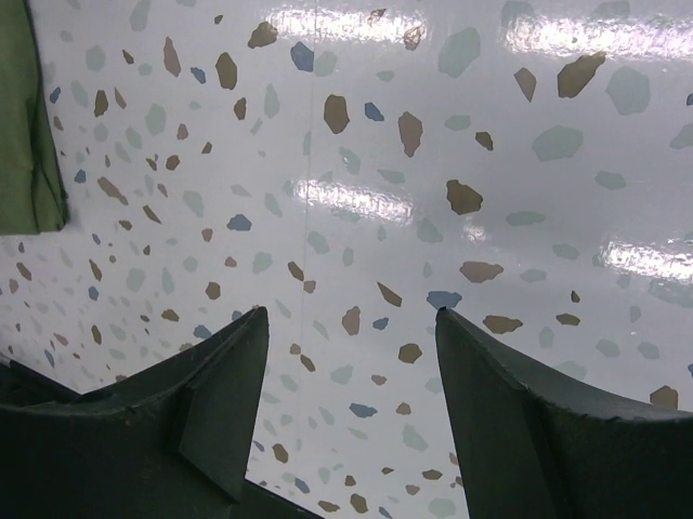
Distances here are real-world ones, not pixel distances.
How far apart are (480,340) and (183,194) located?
0.772 feet

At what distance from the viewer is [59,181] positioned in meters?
0.33

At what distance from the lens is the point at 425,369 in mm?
251

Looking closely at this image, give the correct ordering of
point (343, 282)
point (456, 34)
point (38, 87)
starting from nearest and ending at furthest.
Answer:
point (456, 34), point (343, 282), point (38, 87)

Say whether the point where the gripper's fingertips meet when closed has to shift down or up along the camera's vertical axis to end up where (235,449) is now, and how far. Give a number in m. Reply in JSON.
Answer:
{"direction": "down", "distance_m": 0.029}

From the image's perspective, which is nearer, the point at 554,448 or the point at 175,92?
the point at 554,448

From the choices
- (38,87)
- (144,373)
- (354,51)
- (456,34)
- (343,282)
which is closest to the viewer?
(144,373)

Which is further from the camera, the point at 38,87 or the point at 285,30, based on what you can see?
the point at 38,87

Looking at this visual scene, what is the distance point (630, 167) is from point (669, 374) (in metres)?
0.10

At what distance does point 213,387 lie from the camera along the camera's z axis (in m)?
0.09

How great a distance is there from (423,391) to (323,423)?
3.39 inches

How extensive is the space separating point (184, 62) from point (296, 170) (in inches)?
3.64

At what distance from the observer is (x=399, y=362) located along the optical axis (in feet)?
0.84

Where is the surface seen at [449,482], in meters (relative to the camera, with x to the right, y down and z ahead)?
(0.061, 0.140, 0.273)

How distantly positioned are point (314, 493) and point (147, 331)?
0.19 metres

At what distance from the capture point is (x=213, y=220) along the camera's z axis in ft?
0.91

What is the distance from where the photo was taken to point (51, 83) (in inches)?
11.66

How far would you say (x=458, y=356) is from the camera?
117mm

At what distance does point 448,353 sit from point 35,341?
1.574ft

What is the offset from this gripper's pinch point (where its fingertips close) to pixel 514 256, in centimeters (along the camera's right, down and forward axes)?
(7.9, -2.2, 5.7)

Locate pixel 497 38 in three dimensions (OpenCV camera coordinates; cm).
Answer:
(6.0, -9.6, 17.7)

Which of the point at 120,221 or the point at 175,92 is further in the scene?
the point at 120,221

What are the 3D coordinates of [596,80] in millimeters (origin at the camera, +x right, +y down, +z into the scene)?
(96, -74, 169)

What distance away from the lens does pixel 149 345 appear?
356 millimetres

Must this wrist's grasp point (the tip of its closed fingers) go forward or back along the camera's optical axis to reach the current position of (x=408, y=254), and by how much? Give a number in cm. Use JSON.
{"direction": "forward", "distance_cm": 8.0}

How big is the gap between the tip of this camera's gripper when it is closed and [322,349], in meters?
0.14

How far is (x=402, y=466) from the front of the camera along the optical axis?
0.29 metres
